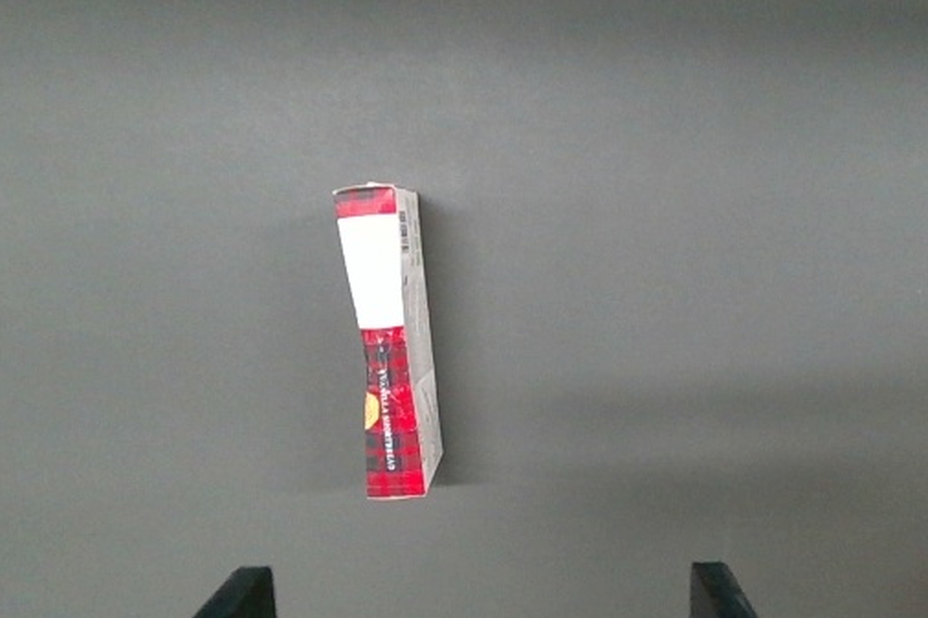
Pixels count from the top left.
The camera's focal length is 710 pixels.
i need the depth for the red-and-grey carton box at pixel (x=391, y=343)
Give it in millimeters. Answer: 472
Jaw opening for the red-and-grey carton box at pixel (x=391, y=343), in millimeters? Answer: 49
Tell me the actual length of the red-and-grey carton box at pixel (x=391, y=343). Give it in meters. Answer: 0.215
